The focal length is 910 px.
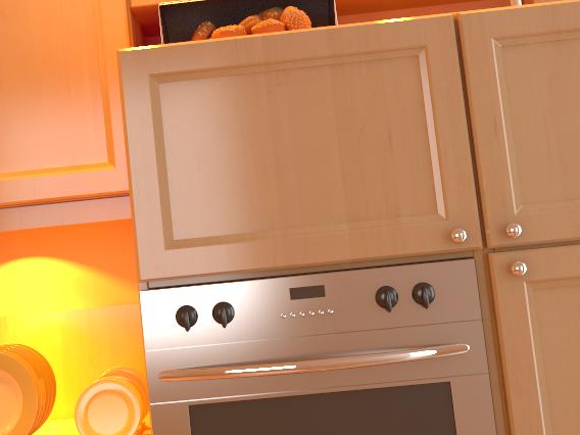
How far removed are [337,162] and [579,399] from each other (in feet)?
1.85

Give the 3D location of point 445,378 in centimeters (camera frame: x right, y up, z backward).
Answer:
(26, -27, -158)

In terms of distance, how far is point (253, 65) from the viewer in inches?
62.1

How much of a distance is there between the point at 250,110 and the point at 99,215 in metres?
0.46

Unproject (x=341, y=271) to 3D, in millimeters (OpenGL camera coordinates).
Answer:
(87, -91, -1585)

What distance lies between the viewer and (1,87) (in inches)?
71.9

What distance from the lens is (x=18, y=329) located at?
214 centimetres

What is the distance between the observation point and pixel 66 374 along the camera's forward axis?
7.02 feet

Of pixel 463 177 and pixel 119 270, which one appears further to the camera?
pixel 119 270

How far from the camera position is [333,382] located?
1.57 meters

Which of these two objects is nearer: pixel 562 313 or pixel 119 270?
pixel 562 313

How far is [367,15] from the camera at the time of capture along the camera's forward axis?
7.17 feet

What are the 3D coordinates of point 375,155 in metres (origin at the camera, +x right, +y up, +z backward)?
(0.15, 0.11, -1.59)

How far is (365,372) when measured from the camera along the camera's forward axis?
5.17ft

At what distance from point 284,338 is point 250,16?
2.04 ft

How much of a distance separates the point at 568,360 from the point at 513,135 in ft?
1.28

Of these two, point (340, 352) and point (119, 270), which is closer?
point (340, 352)

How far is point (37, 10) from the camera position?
1832 mm

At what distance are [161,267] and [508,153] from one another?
0.62 m

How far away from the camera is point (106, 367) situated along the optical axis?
215 centimetres

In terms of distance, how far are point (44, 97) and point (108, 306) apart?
563 mm
